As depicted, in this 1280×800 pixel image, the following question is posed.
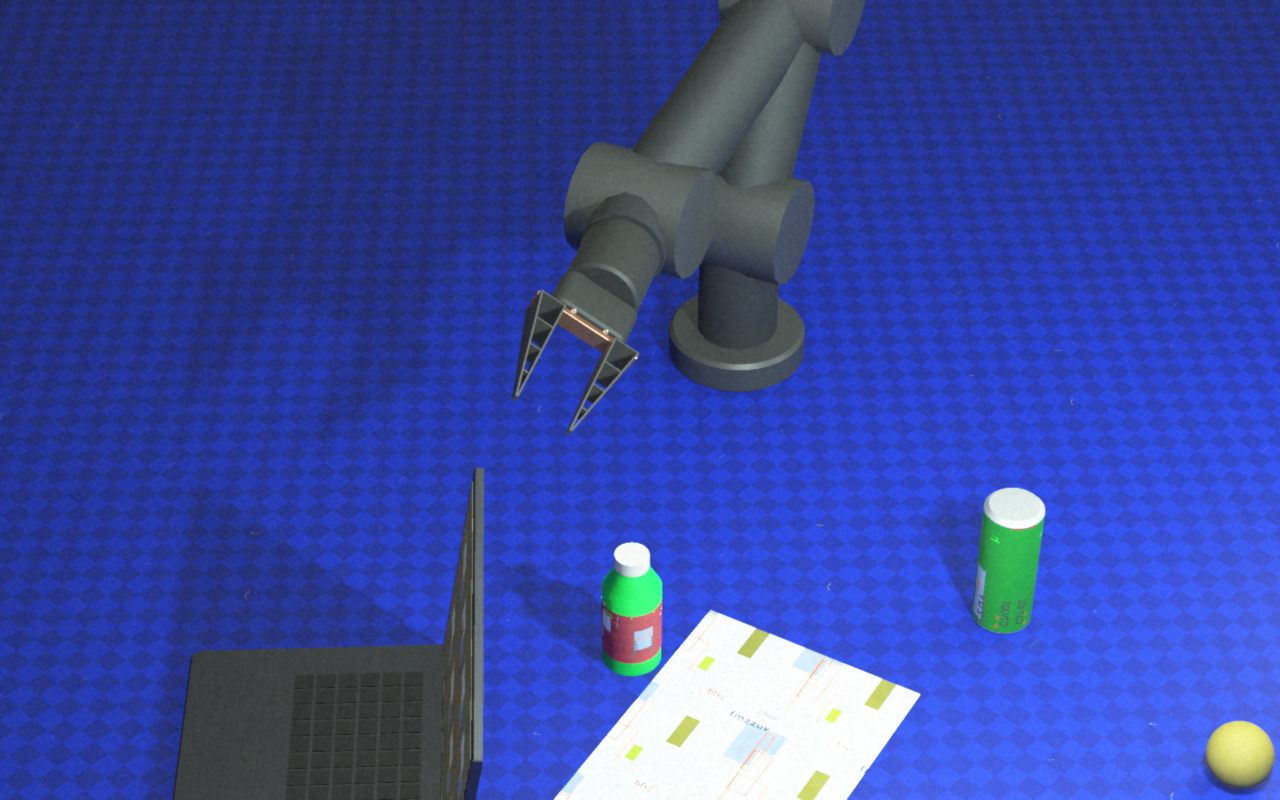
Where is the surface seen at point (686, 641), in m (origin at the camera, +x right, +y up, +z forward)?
(0.042, -0.216, 2.316)

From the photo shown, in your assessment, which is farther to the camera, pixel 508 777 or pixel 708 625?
pixel 708 625

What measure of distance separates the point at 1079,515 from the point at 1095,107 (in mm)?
733

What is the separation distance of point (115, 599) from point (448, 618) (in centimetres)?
32.3

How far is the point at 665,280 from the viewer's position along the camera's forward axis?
108.13 inches

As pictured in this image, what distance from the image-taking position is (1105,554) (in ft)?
7.908

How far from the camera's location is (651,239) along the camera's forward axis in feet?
7.759

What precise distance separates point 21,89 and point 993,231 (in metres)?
1.146

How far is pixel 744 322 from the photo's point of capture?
2575 millimetres

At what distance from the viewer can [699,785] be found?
7.151ft

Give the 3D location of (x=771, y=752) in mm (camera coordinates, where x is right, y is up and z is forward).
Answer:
(112, -301, 2210)

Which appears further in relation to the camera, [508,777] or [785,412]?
[785,412]

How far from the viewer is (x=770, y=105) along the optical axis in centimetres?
248.6

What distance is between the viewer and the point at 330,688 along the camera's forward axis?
2.251 m

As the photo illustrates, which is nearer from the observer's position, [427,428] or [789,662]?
[789,662]

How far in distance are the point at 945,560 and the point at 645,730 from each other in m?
0.355

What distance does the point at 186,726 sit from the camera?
7.263ft
